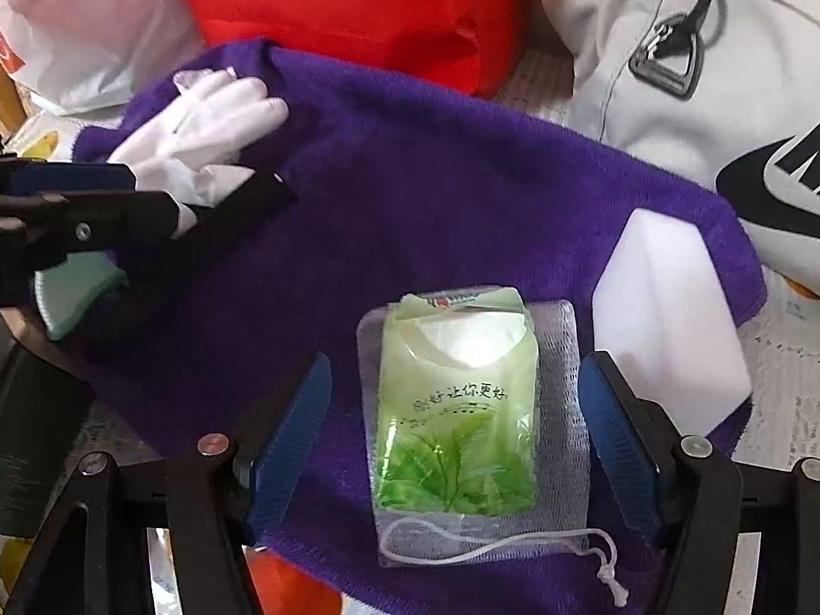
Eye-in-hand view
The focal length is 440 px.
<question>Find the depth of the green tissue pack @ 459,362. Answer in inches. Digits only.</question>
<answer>5.6</answer>
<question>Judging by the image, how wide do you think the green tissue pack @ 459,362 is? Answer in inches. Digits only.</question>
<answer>2.1</answer>
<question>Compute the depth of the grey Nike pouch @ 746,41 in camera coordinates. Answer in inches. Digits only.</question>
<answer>5.7</answer>
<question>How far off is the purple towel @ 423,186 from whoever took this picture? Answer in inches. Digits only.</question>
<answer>8.9</answer>
